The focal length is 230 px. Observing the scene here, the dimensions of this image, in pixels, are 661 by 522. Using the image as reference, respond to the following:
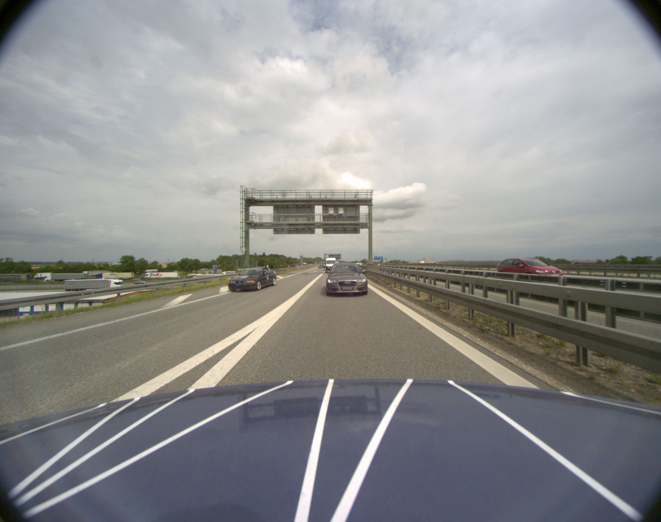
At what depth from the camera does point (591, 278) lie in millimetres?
16170

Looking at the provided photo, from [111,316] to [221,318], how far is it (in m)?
4.52

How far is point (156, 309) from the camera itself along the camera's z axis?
30.4ft

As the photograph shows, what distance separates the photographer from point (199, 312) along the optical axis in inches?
330

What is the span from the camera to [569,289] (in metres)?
4.94

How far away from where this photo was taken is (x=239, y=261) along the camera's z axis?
26756 millimetres

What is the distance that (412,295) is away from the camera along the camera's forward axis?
36.3ft

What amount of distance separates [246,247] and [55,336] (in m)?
22.8

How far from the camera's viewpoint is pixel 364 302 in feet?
29.8

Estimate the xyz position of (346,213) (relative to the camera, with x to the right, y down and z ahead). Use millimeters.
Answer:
(1755, -6089, 28117)

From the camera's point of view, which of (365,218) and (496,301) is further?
(365,218)

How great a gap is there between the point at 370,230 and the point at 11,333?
26.6 metres

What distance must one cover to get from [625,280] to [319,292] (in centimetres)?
1979

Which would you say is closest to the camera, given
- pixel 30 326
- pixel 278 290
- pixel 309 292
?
pixel 30 326

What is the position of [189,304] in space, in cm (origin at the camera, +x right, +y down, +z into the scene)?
(-625, 178, 1018)

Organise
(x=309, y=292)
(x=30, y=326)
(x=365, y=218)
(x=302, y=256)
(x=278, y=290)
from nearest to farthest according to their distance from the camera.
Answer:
1. (x=30, y=326)
2. (x=309, y=292)
3. (x=278, y=290)
4. (x=365, y=218)
5. (x=302, y=256)

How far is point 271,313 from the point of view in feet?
25.0

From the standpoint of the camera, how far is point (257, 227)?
2871 cm

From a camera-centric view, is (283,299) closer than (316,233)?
Yes

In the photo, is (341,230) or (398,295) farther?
(341,230)

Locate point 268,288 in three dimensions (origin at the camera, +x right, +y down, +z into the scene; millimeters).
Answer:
(-4097, 1644, 15133)

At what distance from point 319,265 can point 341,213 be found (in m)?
34.3

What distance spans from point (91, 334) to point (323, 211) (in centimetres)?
2548
